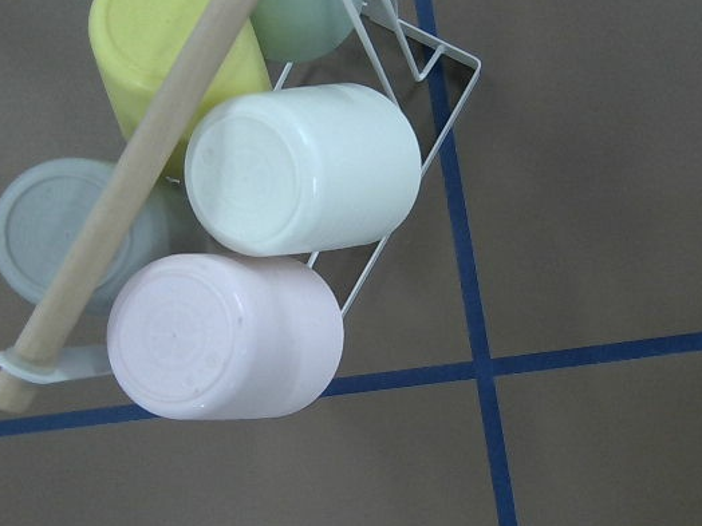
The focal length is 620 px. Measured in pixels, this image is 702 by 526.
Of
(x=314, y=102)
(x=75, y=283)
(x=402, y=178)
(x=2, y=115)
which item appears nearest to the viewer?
(x=75, y=283)

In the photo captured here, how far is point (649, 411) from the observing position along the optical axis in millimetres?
341

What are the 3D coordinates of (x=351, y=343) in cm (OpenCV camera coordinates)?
(0.0, 4.7, 36.4)

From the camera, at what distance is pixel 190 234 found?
0.244 m

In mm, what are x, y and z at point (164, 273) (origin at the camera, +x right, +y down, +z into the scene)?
(-64, 4, 213)

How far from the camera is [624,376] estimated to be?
1.128 ft

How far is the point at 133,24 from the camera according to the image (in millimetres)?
226

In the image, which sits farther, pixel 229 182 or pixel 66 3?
pixel 66 3

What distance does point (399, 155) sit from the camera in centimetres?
25.8

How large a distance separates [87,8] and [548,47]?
29.1 cm

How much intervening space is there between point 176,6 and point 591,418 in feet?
0.953

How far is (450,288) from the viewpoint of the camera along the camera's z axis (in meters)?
0.360

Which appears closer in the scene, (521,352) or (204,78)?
(204,78)

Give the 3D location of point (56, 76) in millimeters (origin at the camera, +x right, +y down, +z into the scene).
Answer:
(-190, -121, 401)

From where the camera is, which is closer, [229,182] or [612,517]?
[229,182]

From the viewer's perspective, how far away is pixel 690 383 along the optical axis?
0.339 meters

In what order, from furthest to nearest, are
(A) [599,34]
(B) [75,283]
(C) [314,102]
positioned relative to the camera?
1. (A) [599,34]
2. (C) [314,102]
3. (B) [75,283]

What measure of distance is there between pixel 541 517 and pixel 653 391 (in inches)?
3.62

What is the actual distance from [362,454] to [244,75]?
0.735ft

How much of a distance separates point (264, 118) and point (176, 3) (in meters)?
0.061

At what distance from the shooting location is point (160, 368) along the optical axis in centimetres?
21.0

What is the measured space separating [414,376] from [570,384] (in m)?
0.086

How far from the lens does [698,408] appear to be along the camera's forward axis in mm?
338
